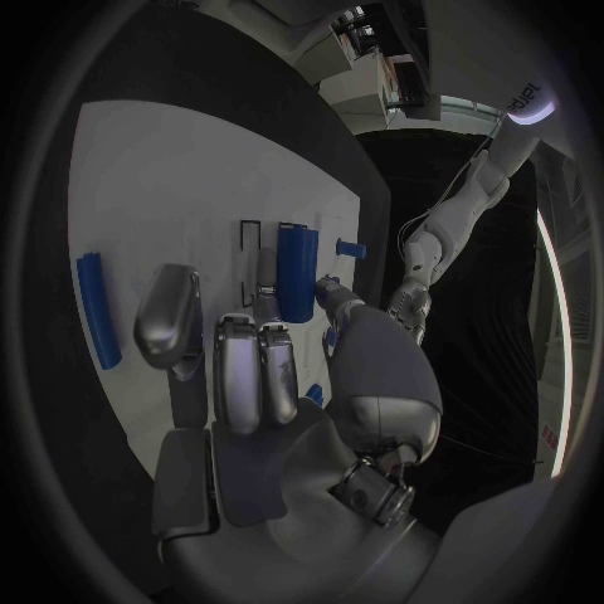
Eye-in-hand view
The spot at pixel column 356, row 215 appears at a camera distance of 308 mm.
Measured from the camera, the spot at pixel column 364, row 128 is 1061 mm away.
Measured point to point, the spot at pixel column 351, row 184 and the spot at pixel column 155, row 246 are 306 mm apart.
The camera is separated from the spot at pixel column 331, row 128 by 201 mm.
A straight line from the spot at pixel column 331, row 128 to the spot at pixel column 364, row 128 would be 1366 mm long.
